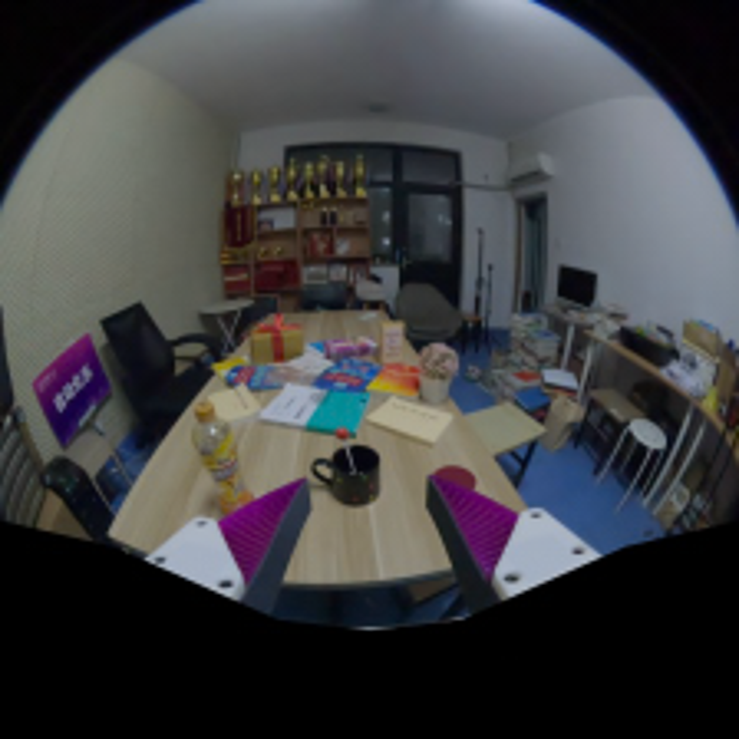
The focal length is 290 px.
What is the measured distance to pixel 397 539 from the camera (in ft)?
1.346

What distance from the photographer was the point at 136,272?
136.7 cm

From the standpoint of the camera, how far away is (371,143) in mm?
2541

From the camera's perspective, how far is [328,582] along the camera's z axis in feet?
1.087

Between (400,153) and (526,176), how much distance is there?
1.540m

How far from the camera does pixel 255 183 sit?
2461 millimetres

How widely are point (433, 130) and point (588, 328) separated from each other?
9.256 ft

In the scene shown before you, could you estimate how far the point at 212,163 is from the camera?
6.539 feet

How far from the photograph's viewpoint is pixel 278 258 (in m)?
2.801

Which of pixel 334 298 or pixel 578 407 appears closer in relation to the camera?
pixel 578 407

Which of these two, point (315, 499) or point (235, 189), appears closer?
point (315, 499)

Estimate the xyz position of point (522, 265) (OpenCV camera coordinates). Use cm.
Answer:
(199.9, -134.3, 322.4)

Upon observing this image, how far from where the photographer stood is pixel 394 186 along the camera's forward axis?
280.2 centimetres

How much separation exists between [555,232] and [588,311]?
965 millimetres

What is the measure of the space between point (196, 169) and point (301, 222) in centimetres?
132.2

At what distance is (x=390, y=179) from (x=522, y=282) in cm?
210.1

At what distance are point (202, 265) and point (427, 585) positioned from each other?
2.899 metres

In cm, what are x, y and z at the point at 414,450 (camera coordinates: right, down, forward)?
(9.9, 18.4, 62.5)

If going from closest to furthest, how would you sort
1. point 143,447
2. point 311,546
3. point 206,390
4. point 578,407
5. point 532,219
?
point 311,546
point 206,390
point 143,447
point 578,407
point 532,219

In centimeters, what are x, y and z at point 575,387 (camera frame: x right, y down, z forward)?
(162.8, 15.3, 185.4)

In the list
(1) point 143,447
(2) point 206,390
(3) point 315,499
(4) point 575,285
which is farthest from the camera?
(4) point 575,285

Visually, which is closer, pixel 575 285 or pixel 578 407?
pixel 578 407

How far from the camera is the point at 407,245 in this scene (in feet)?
10.218
